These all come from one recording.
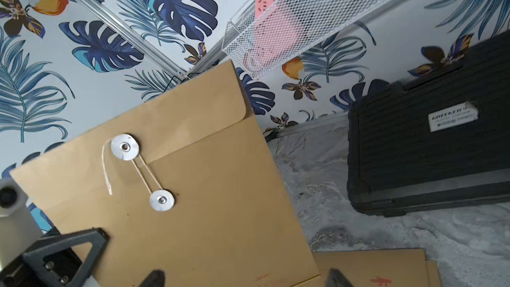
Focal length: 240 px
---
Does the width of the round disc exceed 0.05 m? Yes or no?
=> no
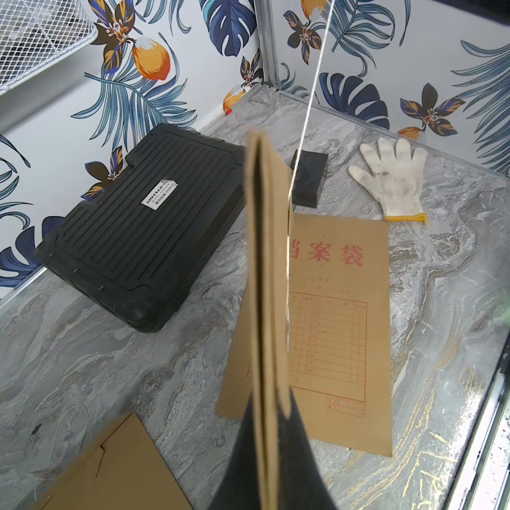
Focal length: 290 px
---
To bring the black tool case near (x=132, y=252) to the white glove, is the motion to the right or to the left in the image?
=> right
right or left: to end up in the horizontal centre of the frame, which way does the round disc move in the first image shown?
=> right
